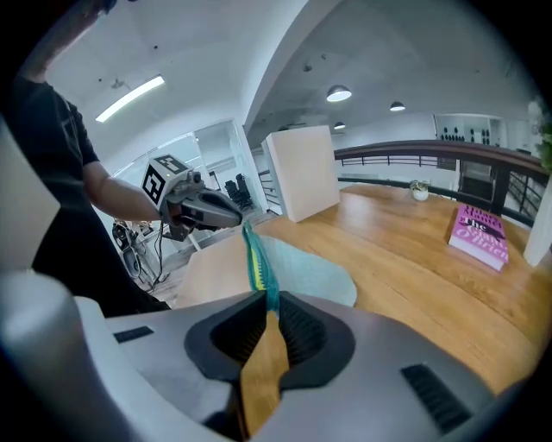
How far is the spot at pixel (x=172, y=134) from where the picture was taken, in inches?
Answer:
Its depth is about 76.2 inches.
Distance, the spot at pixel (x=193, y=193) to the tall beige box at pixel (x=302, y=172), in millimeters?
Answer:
The distance is about 347 millimeters.
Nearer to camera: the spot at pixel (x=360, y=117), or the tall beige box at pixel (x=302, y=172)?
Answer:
The tall beige box at pixel (x=302, y=172) sits closer.
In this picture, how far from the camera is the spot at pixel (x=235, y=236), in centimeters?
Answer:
It's 53.7 centimeters away.
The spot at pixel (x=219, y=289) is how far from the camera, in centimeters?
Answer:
Roughly 29.3 centimeters.
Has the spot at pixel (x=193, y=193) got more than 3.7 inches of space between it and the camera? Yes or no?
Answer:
Yes.
